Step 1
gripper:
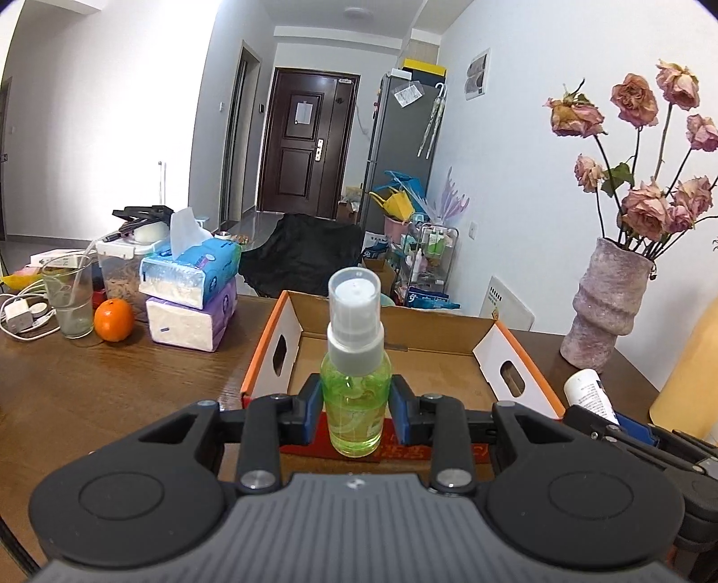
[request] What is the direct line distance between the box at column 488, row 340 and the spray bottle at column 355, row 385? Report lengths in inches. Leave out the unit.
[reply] 16.9
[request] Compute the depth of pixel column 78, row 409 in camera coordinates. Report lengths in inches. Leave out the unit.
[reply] 10.6
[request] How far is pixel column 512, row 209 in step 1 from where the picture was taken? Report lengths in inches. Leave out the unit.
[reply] 55.8
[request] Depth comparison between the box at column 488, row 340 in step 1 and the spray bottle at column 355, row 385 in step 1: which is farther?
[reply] box
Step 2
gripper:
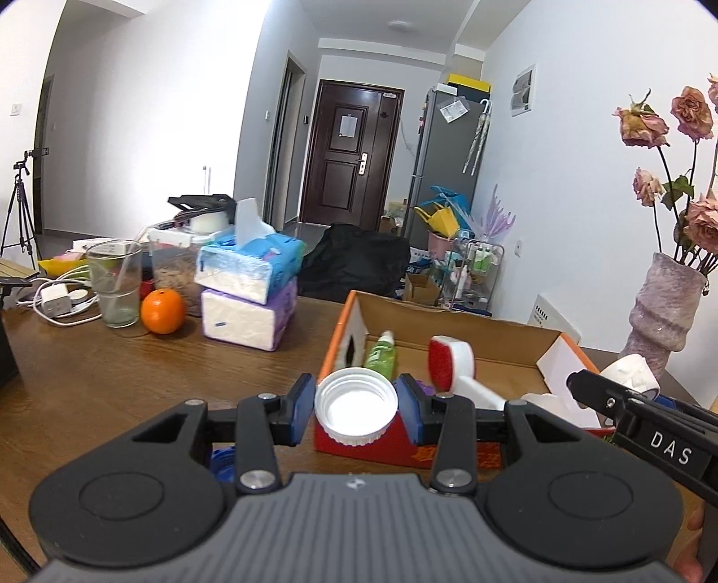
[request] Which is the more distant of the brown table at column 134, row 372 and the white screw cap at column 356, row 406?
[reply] brown table
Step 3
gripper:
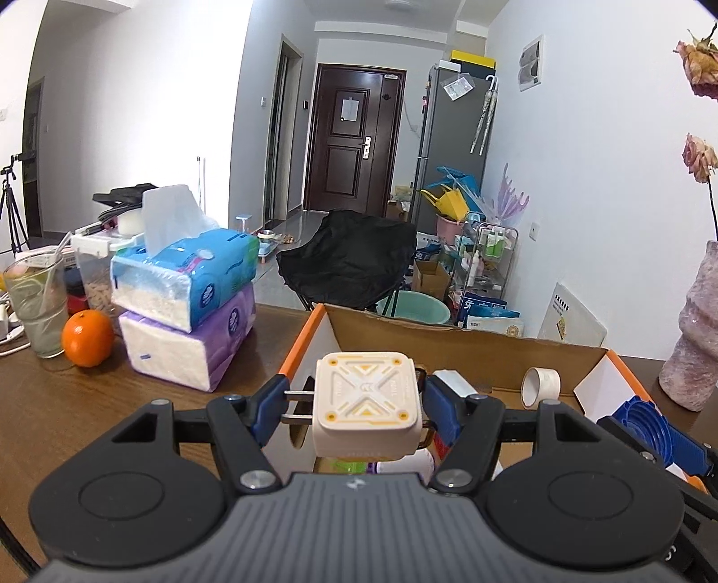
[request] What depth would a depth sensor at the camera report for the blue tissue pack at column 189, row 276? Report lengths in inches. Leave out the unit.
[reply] 9.7
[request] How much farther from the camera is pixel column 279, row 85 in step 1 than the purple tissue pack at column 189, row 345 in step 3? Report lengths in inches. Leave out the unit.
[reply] 143.6
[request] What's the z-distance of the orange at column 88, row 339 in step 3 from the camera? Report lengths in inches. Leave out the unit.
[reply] 10.3
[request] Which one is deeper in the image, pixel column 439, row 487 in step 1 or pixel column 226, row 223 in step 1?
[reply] pixel column 226, row 223 in step 1
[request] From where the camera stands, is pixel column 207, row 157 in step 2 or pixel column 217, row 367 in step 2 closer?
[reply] pixel column 217, row 367 in step 2
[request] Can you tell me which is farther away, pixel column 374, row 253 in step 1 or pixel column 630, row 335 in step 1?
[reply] pixel column 374, row 253 in step 1
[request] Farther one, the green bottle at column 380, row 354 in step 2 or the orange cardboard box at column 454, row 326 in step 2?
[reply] orange cardboard box
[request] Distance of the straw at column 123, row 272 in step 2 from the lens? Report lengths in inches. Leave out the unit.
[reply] 14.6
